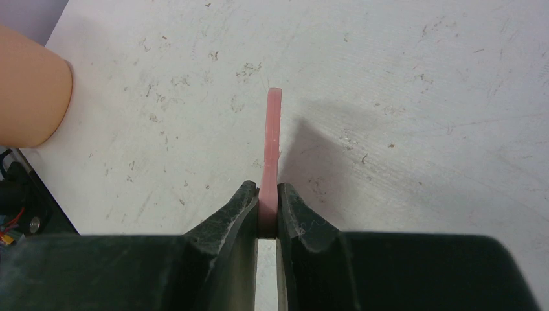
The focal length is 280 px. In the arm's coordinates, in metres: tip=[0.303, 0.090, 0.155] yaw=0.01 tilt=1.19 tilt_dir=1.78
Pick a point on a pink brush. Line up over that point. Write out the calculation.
Pink brush: at (267, 210)
Where the gripper would land: (336, 209)
Error right in the picture ~ 0.008 m (measured parallel to the ground, though from here the point appears left of the landing spot)
Error up in the picture ~ -0.012 m
Picture right, in the arm's axes = (cos(yaw), sin(yaw)) = (cos(0.01), sin(0.01)) = (1.000, 0.010)
Picture up, in the arm's axes = (-sin(yaw), cos(yaw)) = (-0.010, 1.000)
Move = error right * picture right + error up * picture up = 0.008 * (1.000, 0.010) + (-0.012) * (-0.010, 1.000) = (0.008, -0.012) m
Target = tip + move = (0.303, 0.090) + (0.008, -0.012) = (0.311, 0.078) m
Length of the move = sqrt(0.008**2 + (-0.012)**2) = 0.014 m
Lined up before moving (within 0.02 m)? 0.014 < 0.02, so yes
